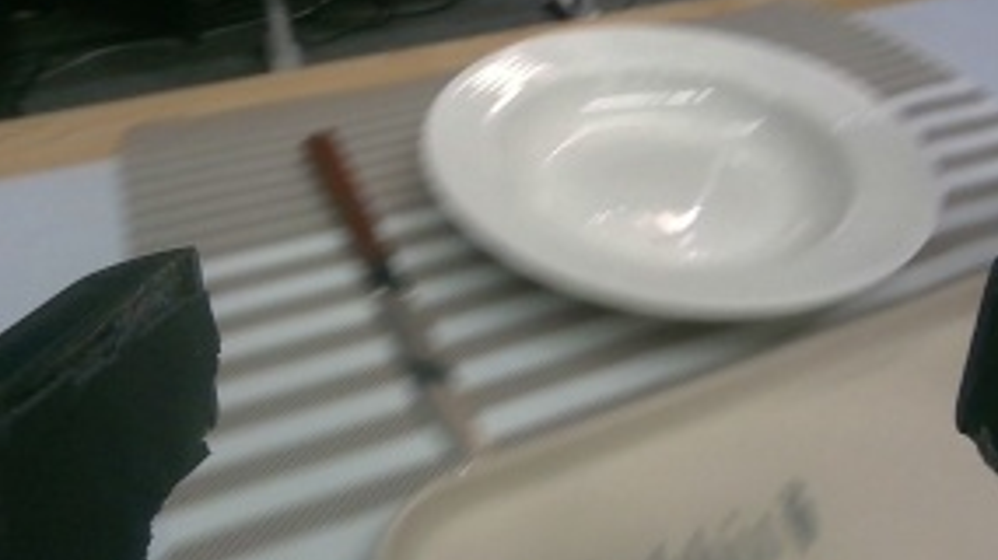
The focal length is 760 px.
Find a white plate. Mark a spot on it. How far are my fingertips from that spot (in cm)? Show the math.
Where the fingertips would meet: at (580, 303), depth ≈ 11.4 cm
White plate: at (667, 166), depth ≈ 35.6 cm
Ahead = object depth - fingertip depth = 35.6 - 11.4 = 24.2 cm
Right of the fingertips ≈ 6.1 cm
Down from the fingertips ≈ -4.8 cm
Total distance = √(ahead² + right² + down²) = √(24.2² + 6.1² + (-4.8)²) = 25.4 cm
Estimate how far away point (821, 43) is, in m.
0.477
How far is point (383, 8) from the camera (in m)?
1.976
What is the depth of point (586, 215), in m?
0.326
